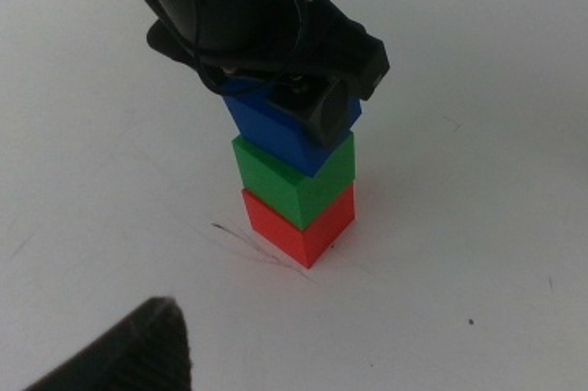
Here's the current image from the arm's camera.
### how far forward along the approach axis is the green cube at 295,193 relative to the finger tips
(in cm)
Approximately 27.5 centimetres.

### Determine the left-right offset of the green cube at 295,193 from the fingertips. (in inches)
2.0 inches to the left.

